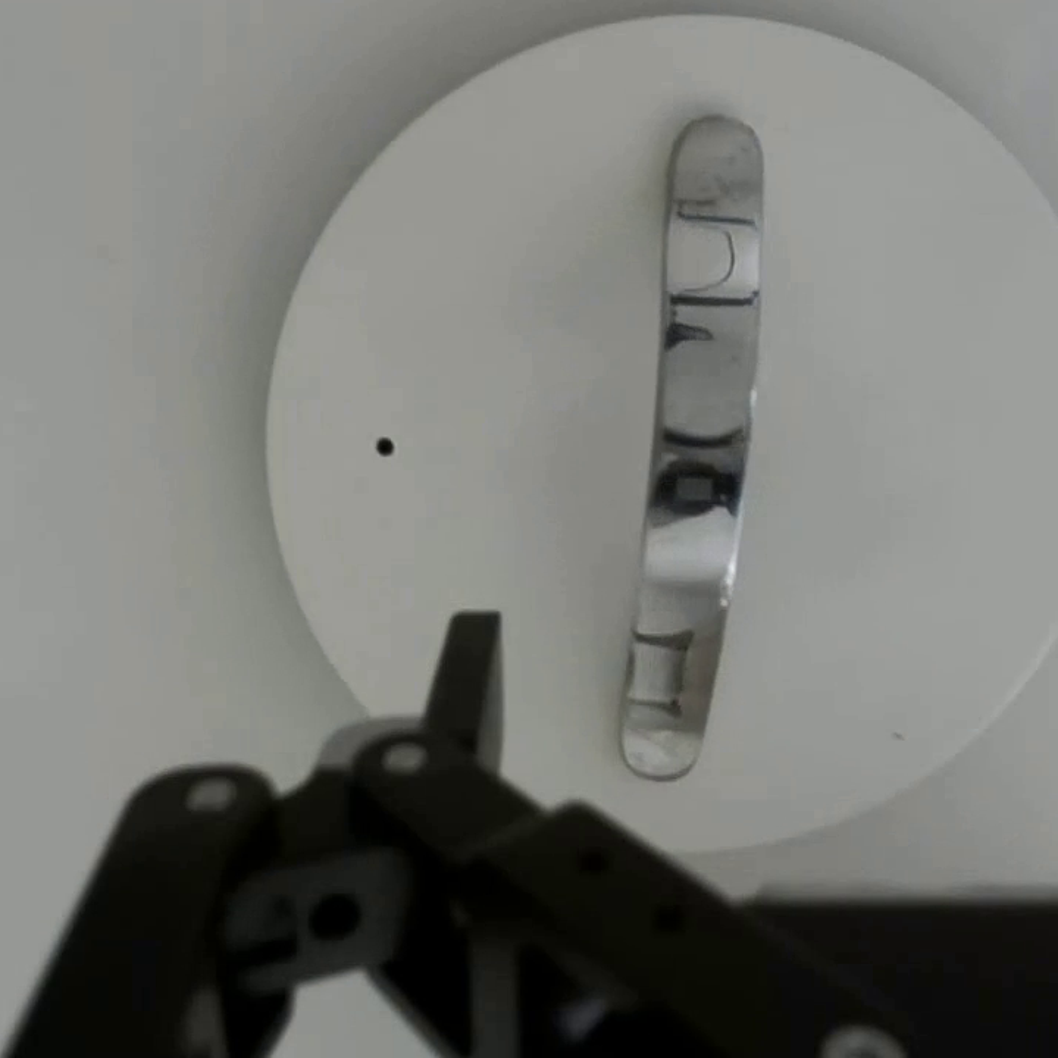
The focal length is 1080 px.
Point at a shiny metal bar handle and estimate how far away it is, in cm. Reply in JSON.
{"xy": [713, 225], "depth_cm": 23.8}
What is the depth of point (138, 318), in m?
0.270
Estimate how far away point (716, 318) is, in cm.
23.8
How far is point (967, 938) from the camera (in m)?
0.091
